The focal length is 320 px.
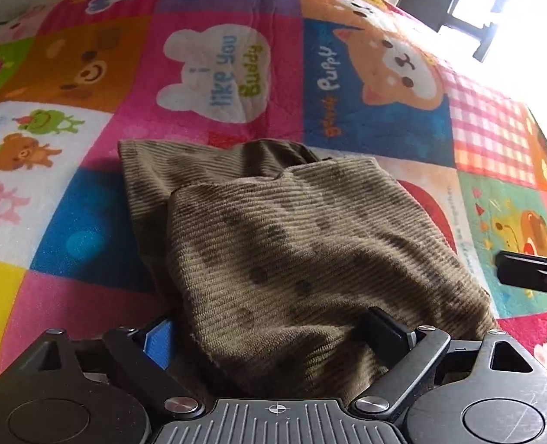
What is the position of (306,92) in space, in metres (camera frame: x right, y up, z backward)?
(0.037, 0.148, -0.352)

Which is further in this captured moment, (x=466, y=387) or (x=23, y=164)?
(x=23, y=164)

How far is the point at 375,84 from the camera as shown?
35.9cm

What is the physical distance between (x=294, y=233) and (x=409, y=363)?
3.56 inches

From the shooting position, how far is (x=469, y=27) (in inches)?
75.58

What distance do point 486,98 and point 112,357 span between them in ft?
1.745

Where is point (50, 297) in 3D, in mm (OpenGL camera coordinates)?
(-112, -37, -132)

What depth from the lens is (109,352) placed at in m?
0.080

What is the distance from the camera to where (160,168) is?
0.198 m

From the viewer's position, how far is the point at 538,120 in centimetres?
42.5

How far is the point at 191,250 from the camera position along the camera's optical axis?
0.448 ft

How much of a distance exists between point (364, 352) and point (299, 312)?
0.035 meters

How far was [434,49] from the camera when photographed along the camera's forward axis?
39.6 cm

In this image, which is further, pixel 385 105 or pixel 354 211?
pixel 385 105

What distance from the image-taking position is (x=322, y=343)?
12.9cm

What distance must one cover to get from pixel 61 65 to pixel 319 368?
17.03 inches

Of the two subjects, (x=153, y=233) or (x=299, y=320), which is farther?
(x=153, y=233)

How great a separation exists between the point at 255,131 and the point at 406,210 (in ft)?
0.633

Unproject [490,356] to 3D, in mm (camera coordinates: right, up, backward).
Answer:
(62, -38, -72)

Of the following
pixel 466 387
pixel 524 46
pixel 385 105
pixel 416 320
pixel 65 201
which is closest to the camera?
pixel 466 387

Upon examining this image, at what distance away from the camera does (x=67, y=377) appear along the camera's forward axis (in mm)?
62

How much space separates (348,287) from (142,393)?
11.1cm

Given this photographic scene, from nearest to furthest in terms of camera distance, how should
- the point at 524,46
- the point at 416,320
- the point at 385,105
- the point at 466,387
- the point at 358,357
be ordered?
the point at 466,387 → the point at 358,357 → the point at 416,320 → the point at 385,105 → the point at 524,46
